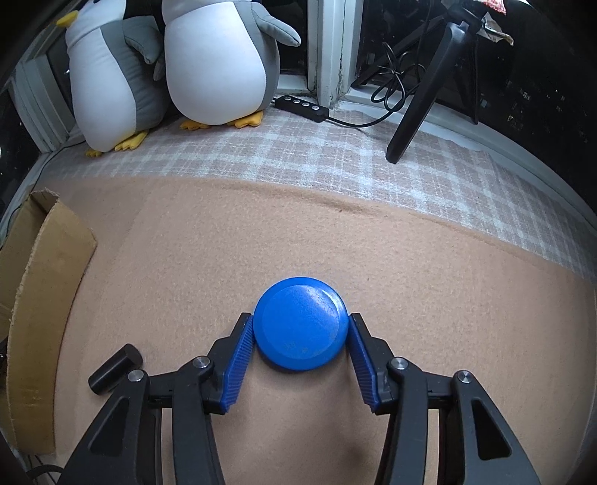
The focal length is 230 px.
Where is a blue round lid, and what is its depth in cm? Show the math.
Position in the image: (299, 319)
Opposite edges: (253, 323), (347, 323)
Apparent size = 347 - 253 = 94 px
Real size ≈ 4.7 cm
Depth = focal length * real size / apparent size = 230 * 4.7 / 94 = 11.5 cm
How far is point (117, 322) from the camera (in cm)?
12.4
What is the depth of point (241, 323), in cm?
10.8
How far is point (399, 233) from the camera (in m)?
0.152
